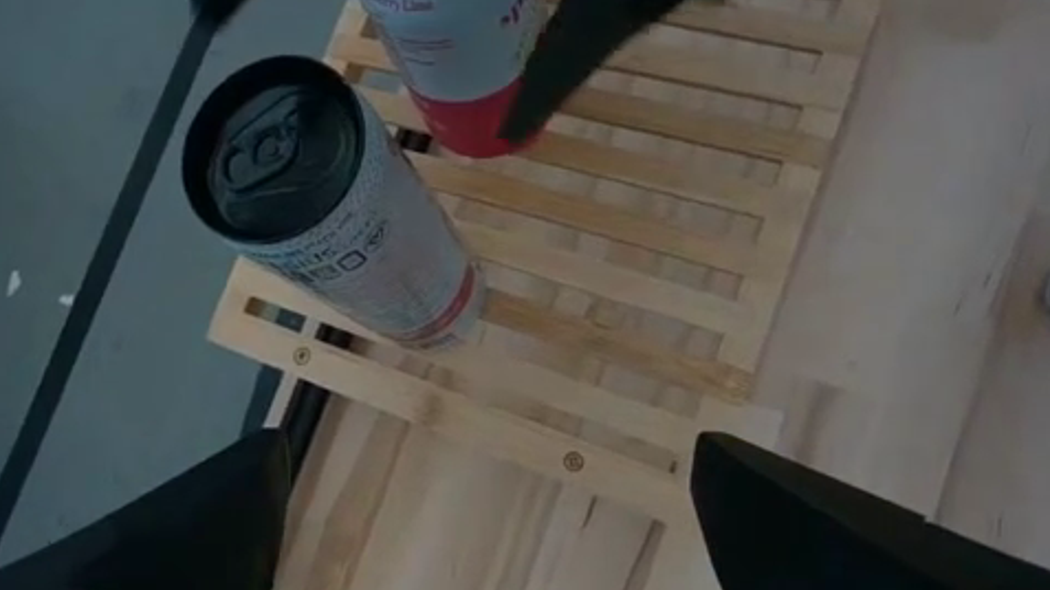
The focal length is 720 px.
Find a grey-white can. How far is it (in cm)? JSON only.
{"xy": [329, 199], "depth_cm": 18.7}
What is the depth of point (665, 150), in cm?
32.2
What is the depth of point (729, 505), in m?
0.097
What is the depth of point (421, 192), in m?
0.213
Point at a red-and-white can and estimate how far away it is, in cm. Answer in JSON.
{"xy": [452, 45], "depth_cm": 25.3}
